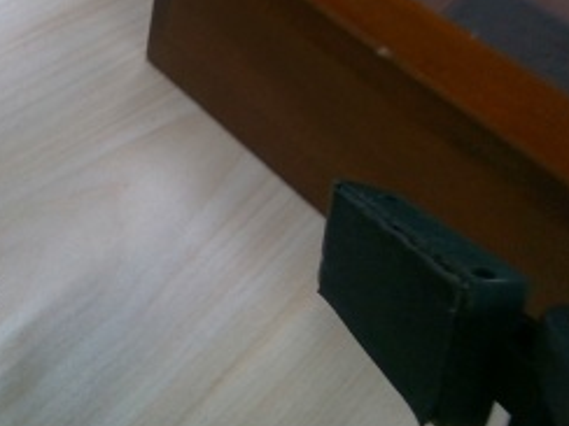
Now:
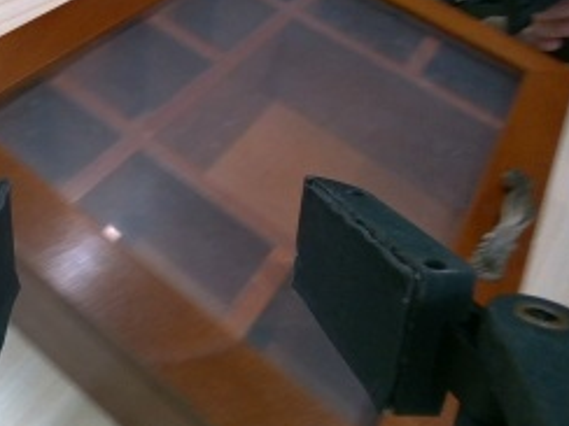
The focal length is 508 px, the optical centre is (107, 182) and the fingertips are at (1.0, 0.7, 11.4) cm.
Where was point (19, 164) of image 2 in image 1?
out of view
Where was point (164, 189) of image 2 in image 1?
[520, 12]
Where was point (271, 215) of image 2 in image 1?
out of view
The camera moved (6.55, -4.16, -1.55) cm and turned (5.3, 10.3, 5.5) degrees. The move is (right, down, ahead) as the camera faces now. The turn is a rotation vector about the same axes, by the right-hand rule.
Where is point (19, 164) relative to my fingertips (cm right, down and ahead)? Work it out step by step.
Same point in image 1: out of view, so can't triangulate
Depth by eye ≈ 16.1 cm
Right of the camera = (x - centre x) · depth / focal length = (19 - 107) · 16.1 / 508 = -2.8 cm
Down from the camera = (y - centre y) · depth / focal length = (164 - 182) · 16.1 / 508 = -0.6 cm
Offset = (right, down, depth) - fingertips = (-2.8, -0.6, 16.1) - (1.0, 0.7, 11.4) = (-3.8, -1.3, 4.7) cm
If I closed now, would that point be between the fingertips? no
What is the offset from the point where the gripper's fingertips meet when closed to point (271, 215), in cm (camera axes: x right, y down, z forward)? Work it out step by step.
Same point in image 1: out of view, so can't triangulate
Depth by eye ≈ 17.7 cm
Right of the camera = (x - centre x) · depth / focal length = (271 - 107) · 17.7 / 508 = 5.7 cm
Down from the camera = (y - centre y) · depth / focal length = (215 - 182) · 17.7 / 508 = 1.1 cm
Offset = (right, down, depth) - fingertips = (5.7, 1.1, 17.7) - (1.0, 0.7, 11.4) = (4.7, 0.4, 6.3) cm
If I closed now, would that point be between the fingertips? no
